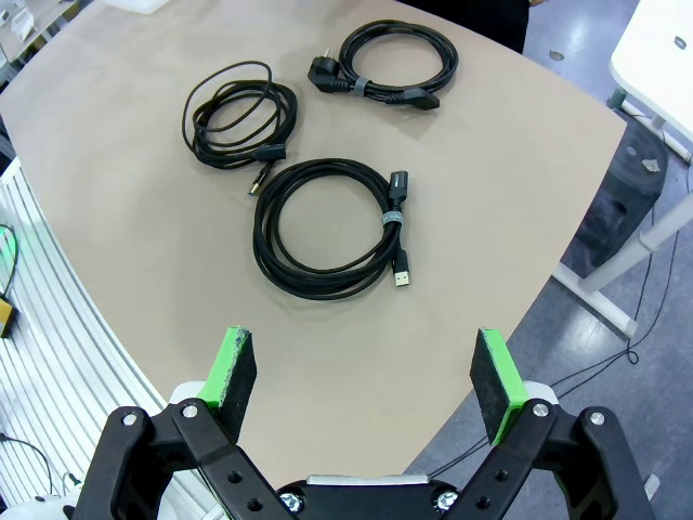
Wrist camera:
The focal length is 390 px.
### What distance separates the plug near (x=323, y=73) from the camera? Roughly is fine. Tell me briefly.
43cm.

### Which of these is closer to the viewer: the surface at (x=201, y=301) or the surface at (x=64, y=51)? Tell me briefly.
The nearer one is the surface at (x=201, y=301).

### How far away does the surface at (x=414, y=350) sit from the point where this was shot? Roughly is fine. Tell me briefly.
It's about 34cm away.

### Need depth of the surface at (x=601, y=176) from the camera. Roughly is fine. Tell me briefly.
About 37cm from the camera.

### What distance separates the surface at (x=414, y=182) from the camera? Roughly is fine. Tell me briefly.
Somewhere near 39cm.

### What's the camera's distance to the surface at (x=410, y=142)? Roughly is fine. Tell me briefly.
The depth is 41cm.

